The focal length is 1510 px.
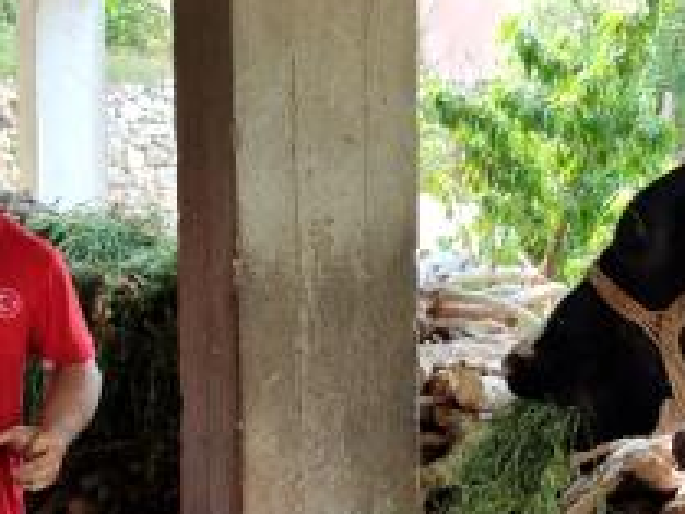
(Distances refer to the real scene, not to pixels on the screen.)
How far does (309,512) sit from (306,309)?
0.50 m

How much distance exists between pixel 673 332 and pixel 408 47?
3.25 feet

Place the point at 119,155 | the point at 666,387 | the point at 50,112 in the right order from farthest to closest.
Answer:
1. the point at 119,155
2. the point at 50,112
3. the point at 666,387

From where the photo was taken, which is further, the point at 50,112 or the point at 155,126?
the point at 155,126

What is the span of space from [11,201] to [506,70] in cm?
796

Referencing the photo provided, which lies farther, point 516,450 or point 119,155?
point 119,155

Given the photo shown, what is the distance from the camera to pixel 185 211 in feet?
12.4

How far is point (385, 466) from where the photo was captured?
3768mm

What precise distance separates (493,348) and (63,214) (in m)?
2.46

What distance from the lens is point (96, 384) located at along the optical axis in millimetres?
4025

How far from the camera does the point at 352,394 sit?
3.70 m

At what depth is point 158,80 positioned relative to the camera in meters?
23.1

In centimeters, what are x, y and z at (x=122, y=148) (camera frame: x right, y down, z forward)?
(-316, -155, 2224)

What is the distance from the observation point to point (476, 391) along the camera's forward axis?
6039 mm

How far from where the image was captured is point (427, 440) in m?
5.96

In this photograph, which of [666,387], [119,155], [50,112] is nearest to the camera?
[666,387]

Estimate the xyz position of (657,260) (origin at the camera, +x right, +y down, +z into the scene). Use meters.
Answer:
(0.71, 0.01, 3.37)

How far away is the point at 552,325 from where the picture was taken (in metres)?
3.51

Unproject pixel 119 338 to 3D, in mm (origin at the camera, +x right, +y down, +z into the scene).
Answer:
(-977, 365, 6714)

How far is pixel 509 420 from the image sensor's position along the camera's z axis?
351 centimetres

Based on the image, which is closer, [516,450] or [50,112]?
[516,450]

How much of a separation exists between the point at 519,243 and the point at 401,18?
8707 mm

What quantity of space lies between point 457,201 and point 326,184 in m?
11.4
